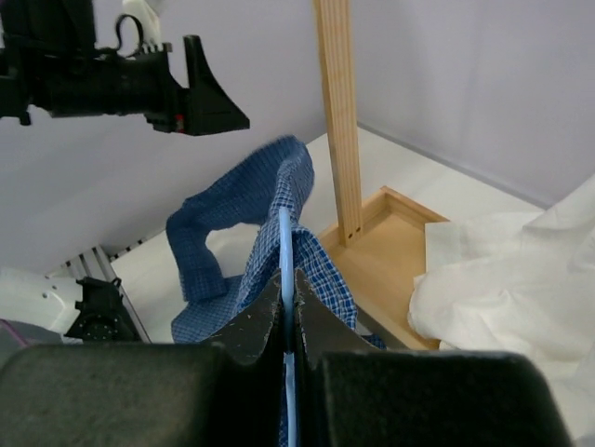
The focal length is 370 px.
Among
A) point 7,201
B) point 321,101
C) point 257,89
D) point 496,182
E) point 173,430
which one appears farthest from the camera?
point 321,101

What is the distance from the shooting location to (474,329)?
49.4cm

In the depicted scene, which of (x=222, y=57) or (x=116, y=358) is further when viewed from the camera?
(x=222, y=57)

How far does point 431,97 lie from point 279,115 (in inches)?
15.06

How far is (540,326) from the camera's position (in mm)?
482

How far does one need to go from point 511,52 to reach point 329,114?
0.368 m

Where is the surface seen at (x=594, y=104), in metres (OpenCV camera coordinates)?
(0.462, -0.189, 0.560)

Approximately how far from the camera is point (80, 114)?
0.337 m

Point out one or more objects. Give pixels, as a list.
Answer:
- shirt (279,191)
- hanger (285,251)

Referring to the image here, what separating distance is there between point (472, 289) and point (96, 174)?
0.744 m

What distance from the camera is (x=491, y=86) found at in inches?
26.53

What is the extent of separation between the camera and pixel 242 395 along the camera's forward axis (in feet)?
0.145

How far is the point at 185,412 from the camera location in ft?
0.099

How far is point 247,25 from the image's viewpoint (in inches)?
31.08

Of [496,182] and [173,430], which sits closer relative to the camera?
[173,430]

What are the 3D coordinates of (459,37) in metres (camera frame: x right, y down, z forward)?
(0.302, -0.351, 0.671)

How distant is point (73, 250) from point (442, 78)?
2.878 feet

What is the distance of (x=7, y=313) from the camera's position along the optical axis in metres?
0.463
